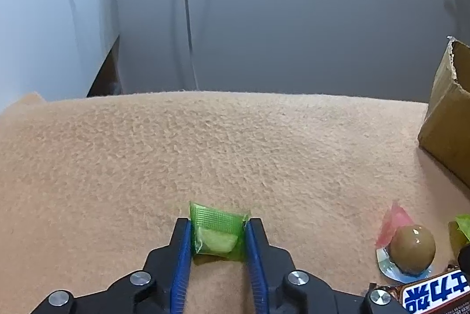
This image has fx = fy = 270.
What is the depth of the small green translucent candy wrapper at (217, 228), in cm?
12.1
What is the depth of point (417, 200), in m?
0.139
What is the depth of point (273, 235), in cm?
12.4
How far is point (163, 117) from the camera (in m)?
0.170
